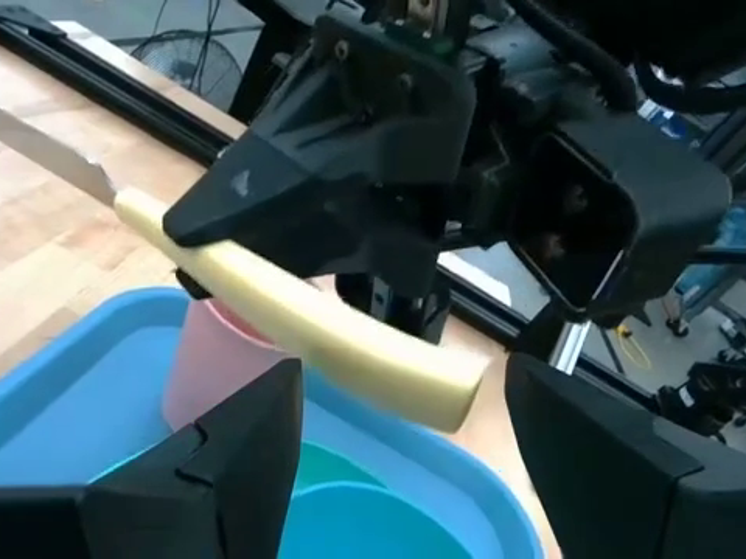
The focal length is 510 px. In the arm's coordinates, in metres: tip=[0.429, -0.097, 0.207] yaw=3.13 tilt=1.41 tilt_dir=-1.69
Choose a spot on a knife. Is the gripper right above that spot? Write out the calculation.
Knife: pixel (317, 317)
Going straight down, the gripper lands: below the picture
Offset right in the picture: about -0.022 m
Offset up in the picture: about 0.003 m
Picture right, in the arm's axes = (cos(yaw), sin(yaw)) = (cos(3.13), sin(3.13)) = (-1.000, 0.012)
Picture up, in the arm's axes = (-sin(yaw), cos(yaw)) = (-0.012, -1.000)
Move = offset right * picture right + offset up * picture up = -0.022 * (-1.000, 0.012) + 0.003 * (-0.012, -1.000) = (0.022, -0.003) m
Target = tip + move = (0.429, -0.097) + (0.022, -0.003) = (0.451, -0.100) m
Length of the move = sqrt(0.022^2 + (-0.003)^2) = 0.022 m
Lined up (within 0.02 m)? 0.022 >= 0.02, so no
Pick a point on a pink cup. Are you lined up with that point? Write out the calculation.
Pink cup: pixel (213, 356)
Going straight down, the gripper lands: below the picture
Offset right in the picture: about -0.021 m
Offset up in the picture: about 0.120 m
Picture right, in the arm's axes = (cos(yaw), sin(yaw)) = (cos(3.13), sin(3.13)) = (-1.000, 0.012)
Picture up, in the arm's axes = (-sin(yaw), cos(yaw)) = (-0.012, -1.000)
Move = offset right * picture right + offset up * picture up = -0.021 * (-1.000, 0.012) + 0.120 * (-0.012, -1.000) = (0.020, -0.120) m
Target = tip + move = (0.429, -0.097) + (0.020, -0.120) = (0.449, -0.217) m
Length of the move = sqrt(0.020^2 + (-0.120)^2) = 0.122 m
Lined up (within 0.02 m)? 0.122 >= 0.02, so no
